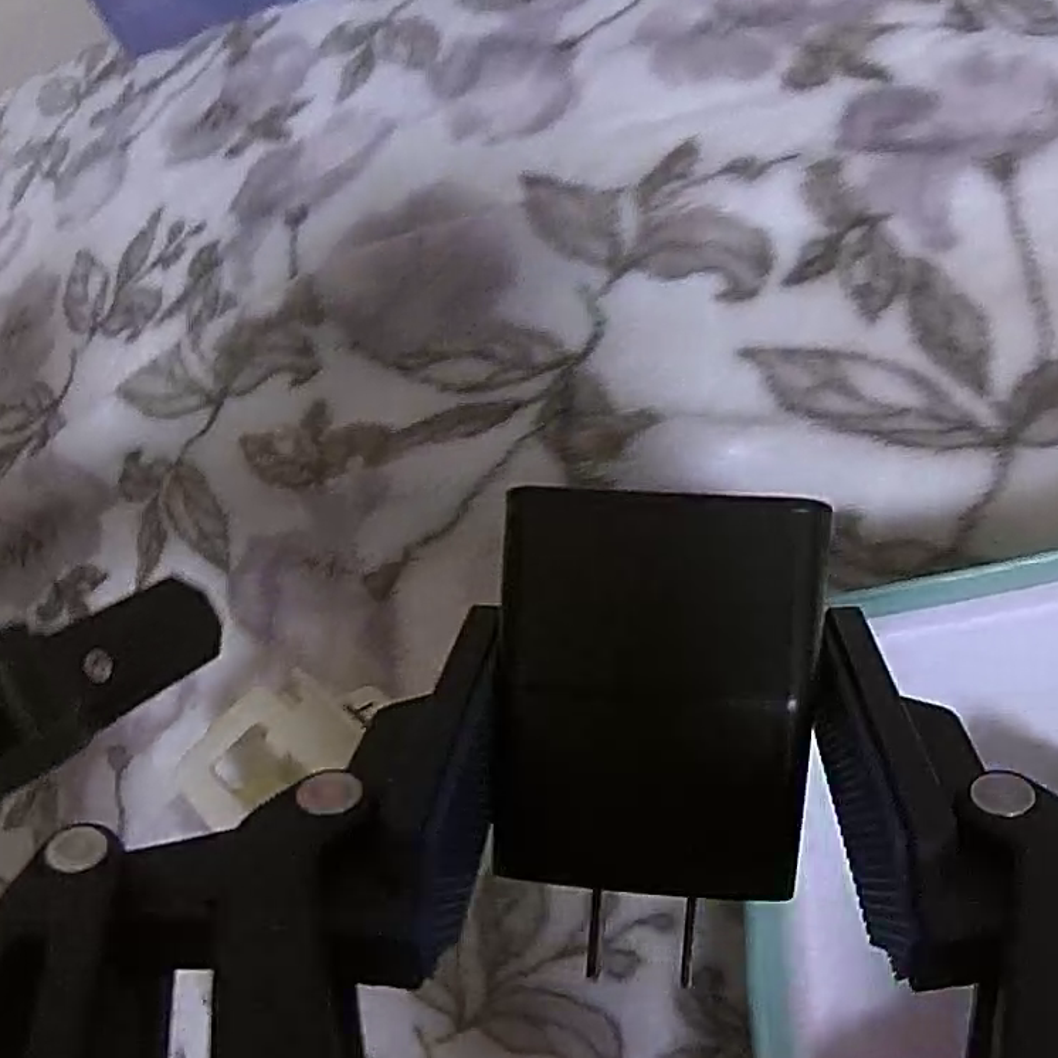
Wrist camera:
Wider than 0.02 m? I mean the black plug adapter at (657,657).
=> yep
distance from the black plug adapter at (657,657) to the flowered fleece bed blanket at (989,223)? Use a full sentence.
=> The direct distance between the black plug adapter at (657,657) and the flowered fleece bed blanket at (989,223) works out to 0.150 m.
Give the depth of the black plug adapter at (657,657) relative to the camera. Use a full sentence.
=> Looking through the camera, the black plug adapter at (657,657) is about 0.105 m away.
i need the depth for the flowered fleece bed blanket at (989,223)
Use a full sentence.
=> The camera is separated from the flowered fleece bed blanket at (989,223) by 0.204 m.
